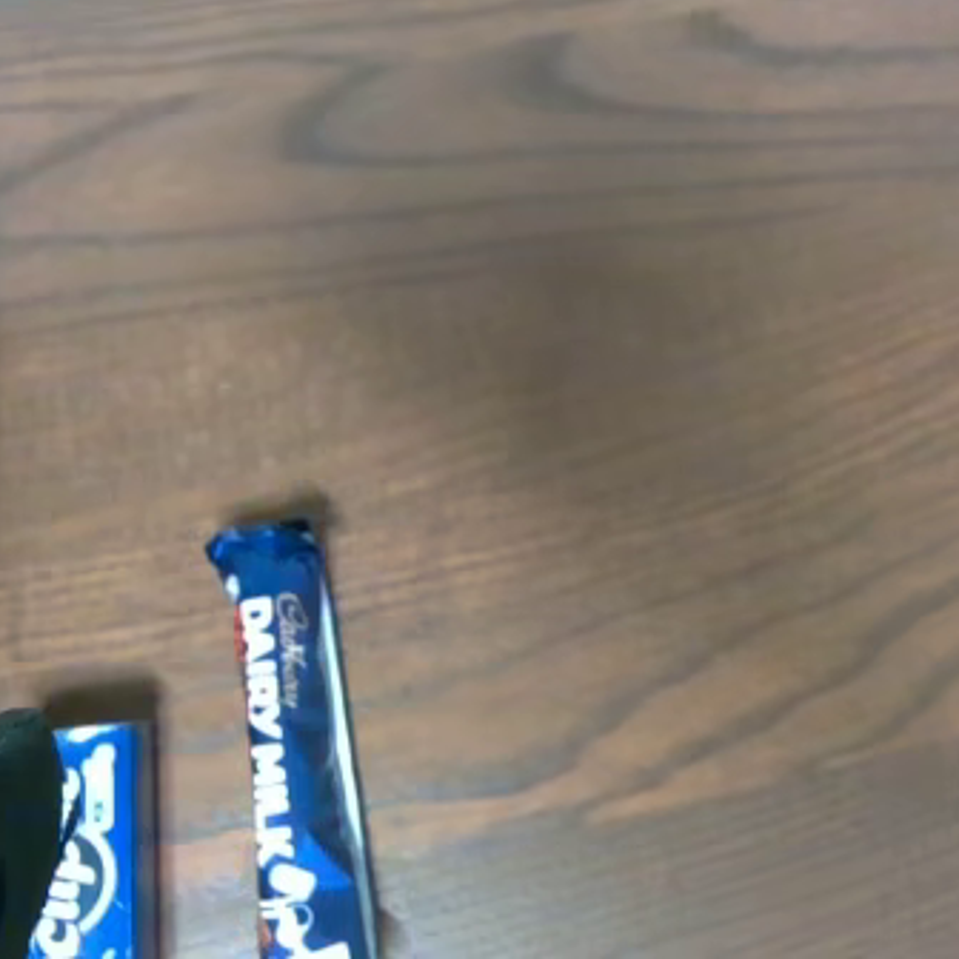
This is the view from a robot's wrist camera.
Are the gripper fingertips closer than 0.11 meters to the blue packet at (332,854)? no
